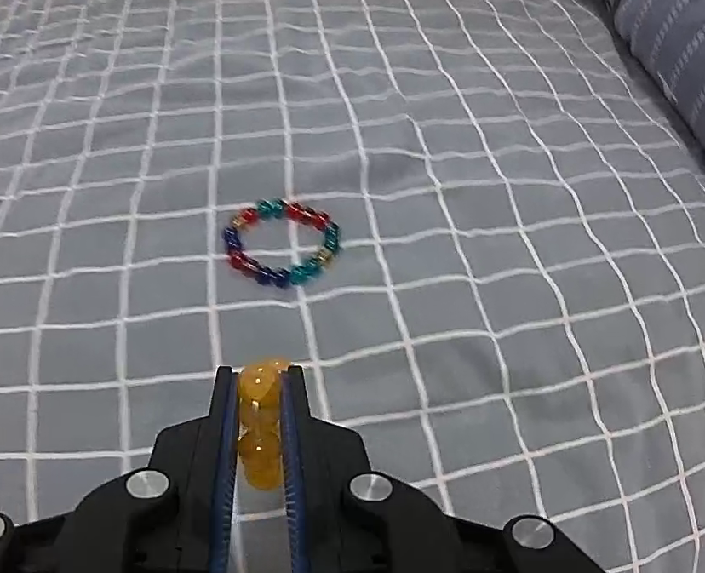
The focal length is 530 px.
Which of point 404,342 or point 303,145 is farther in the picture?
point 303,145

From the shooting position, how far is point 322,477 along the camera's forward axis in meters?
0.079

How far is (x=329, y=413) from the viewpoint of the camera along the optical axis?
250 mm

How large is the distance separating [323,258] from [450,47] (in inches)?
11.06

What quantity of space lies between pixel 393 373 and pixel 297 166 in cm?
15.4

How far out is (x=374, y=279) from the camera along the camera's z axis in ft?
0.961

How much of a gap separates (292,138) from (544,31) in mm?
331

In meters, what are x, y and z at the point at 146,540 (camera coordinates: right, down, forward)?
(-0.028, 0.037, 0.064)

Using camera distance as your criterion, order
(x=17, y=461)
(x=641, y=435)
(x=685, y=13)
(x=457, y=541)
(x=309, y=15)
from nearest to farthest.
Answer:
(x=457, y=541)
(x=17, y=461)
(x=641, y=435)
(x=685, y=13)
(x=309, y=15)

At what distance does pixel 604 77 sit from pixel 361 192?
0.314 metres

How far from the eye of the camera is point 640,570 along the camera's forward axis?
21.5cm

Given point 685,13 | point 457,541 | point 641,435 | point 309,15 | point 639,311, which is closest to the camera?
point 457,541

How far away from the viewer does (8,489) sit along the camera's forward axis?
201 mm

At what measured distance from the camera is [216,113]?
0.368m

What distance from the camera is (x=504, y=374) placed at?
10.55 inches

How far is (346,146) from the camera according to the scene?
354 millimetres

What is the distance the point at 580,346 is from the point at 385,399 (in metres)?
0.116

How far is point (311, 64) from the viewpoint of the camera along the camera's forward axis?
41.4cm

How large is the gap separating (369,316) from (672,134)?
13.77 inches

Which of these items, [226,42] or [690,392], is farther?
[226,42]

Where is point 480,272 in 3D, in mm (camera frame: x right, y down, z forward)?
(75, -7, 301)

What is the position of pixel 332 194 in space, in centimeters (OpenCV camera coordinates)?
(-1.2, -5.8, 32.7)

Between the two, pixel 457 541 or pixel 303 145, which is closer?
pixel 457 541
